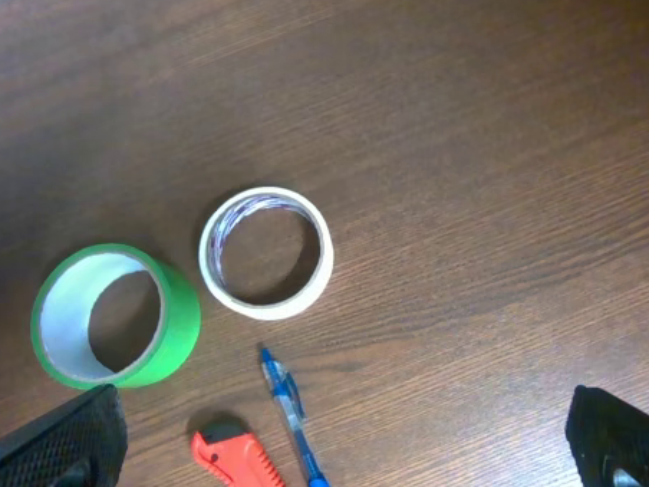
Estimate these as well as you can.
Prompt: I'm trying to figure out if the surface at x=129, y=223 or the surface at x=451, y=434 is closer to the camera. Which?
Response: the surface at x=451, y=434

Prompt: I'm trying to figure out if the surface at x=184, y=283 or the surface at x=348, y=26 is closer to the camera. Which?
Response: the surface at x=184, y=283

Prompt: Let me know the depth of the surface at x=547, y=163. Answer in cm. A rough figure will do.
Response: about 34 centimetres

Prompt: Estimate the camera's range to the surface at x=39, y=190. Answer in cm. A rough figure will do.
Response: about 38 centimetres

